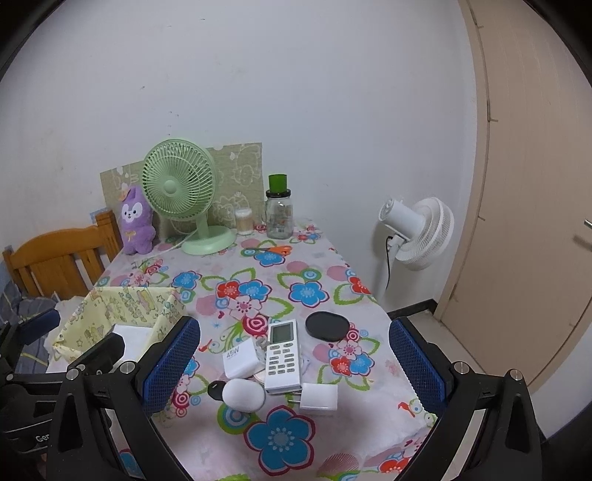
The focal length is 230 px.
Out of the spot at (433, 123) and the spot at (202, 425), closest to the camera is the spot at (202, 425).
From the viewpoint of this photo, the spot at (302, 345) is 342 mm away.
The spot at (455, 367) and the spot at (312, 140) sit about 764 mm from each other.
